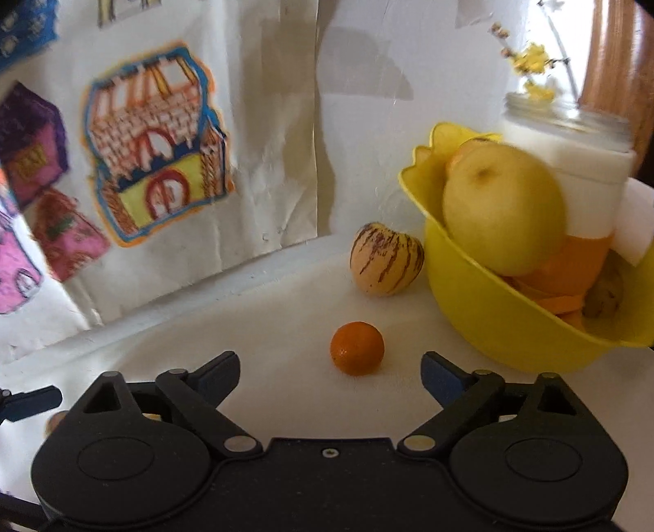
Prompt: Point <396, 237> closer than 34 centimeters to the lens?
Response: Yes

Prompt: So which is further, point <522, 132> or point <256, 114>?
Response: Point <256, 114>

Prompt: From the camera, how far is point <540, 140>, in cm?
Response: ~10.2 centimeters

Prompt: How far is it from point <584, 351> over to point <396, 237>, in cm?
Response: ~14.1 centimeters

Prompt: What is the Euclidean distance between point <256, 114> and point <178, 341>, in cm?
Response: ~16.4 centimeters

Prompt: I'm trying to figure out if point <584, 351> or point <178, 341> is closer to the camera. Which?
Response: Point <584, 351>

